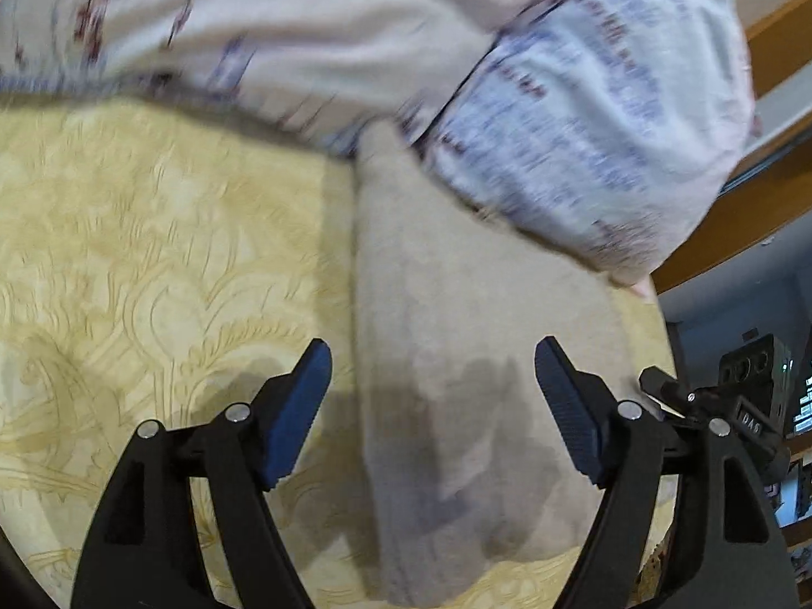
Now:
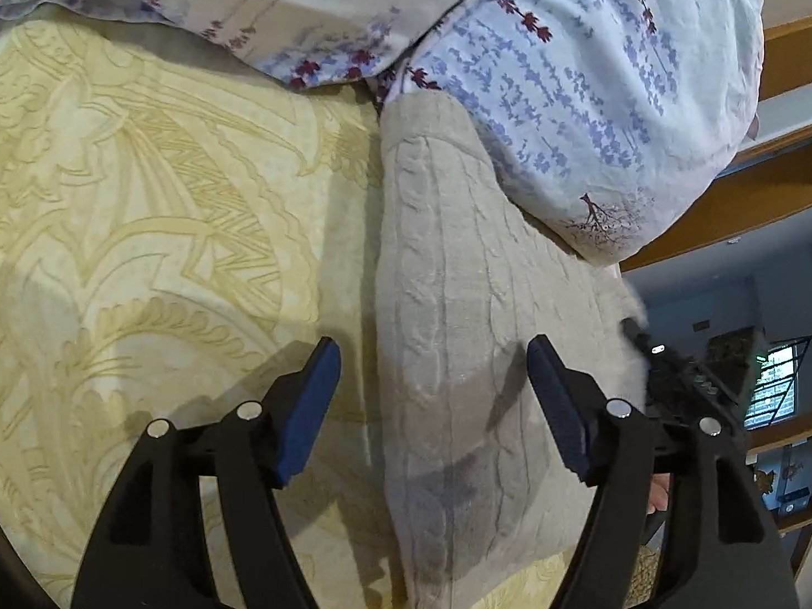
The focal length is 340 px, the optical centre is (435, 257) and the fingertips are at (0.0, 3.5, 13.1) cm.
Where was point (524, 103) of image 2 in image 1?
[533, 151]
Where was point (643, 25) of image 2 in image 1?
[622, 65]
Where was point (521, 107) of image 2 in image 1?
[531, 155]
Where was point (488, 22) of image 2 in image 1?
[493, 90]
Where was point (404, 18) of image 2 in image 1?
[428, 97]
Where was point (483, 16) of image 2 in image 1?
[489, 85]
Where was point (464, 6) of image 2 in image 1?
[472, 79]
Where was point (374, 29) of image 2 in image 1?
[408, 108]
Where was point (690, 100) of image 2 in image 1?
[677, 119]
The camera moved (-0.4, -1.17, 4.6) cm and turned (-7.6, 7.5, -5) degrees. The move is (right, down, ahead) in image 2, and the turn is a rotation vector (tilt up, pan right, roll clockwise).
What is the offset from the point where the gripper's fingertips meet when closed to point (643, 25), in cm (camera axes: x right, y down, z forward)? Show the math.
Match in image 1: (622, 65)
Lens distortion: too large to triangulate
Estimated depth: about 14.2 cm
Right of the camera: about 12.8 cm
Down from the camera: about -14.2 cm
From the fingertips = (right, down, depth) - fingertips = (12.8, -14.2, 14.2) - (0.0, 3.5, 13.1) = (12.8, -17.7, 1.1) cm
Would the fingertips close on that exact spot? no
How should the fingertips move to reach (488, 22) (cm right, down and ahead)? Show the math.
Match in image 1: (493, 90)
Lens distortion: significant, but it mostly cancels in the depth
Without the rotation = (493, 90) rotated by (7.6, -7.5, 5) degrees = (468, 38)
Shift in x = 468 - 488 = -20 px
Pixels from centre = 468 - 435 = 33 px
Depth = (focal length * move right - pixels from centre * move ahead) / shift = (340 * (-0.4) - 33 * 4.6) / (-20) = (-136 - 151.8) / (-20) = -287.8 / (-20) = 14.4 cm
Right of the camera: about 2.8 cm
Down from the camera: about -12.2 cm
From the fingertips = (right, down, depth) - fingertips = (2.8, -12.2, 14.4) - (0.0, 3.5, 13.1) = (2.8, -15.7, 1.3) cm
Would the fingertips close on that exact spot? no
